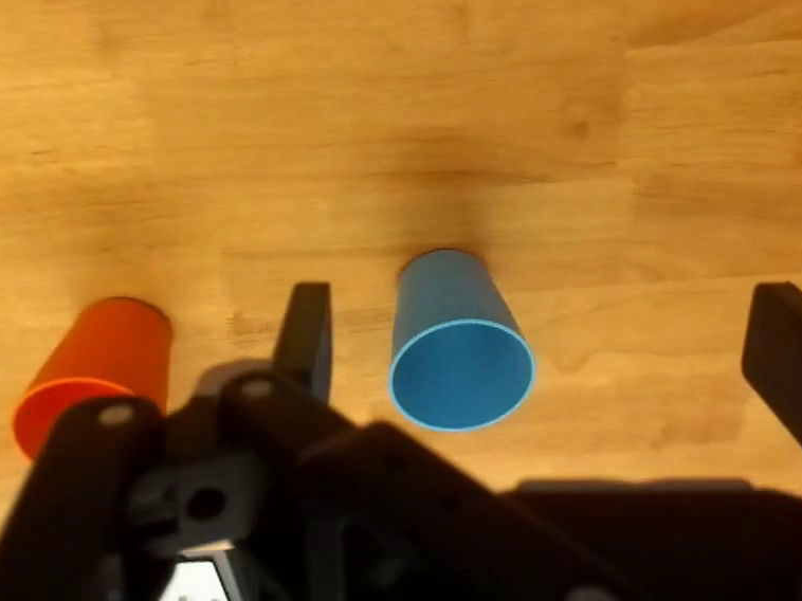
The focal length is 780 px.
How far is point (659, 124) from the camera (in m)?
0.431
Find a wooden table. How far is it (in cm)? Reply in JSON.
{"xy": [414, 73], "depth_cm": 40.6}
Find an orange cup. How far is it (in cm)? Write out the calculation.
Pixel: (107, 351)
Edges: (24, 396), (173, 339)
Size in pixels = √((173 − 24)² + (396 − 339)²) = 160 px
Physical size ≈ 9.1 cm
Distance = focal length × physical size ÷ size in pixels = 780 × 9.1 ÷ 160 = 44.4 cm
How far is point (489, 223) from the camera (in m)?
0.457
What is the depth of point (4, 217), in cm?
43.2
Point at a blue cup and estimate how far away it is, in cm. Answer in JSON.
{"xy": [454, 294], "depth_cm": 40.6}
